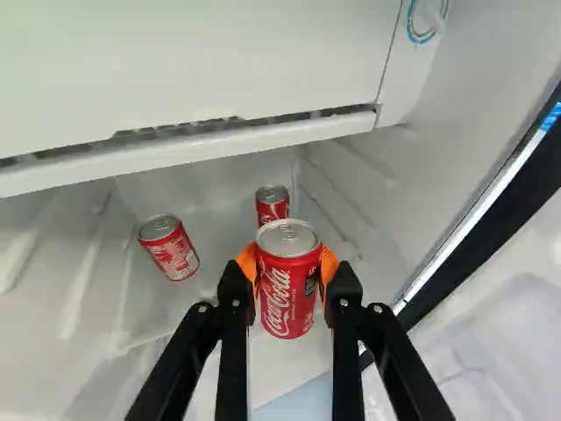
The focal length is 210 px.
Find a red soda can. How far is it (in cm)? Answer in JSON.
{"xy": [272, 197], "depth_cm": 33.7}
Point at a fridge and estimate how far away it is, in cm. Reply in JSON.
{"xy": [396, 113], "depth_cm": 20.9}
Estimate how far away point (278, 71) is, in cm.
13.8
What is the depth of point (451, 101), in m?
0.179
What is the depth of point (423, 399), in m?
0.080
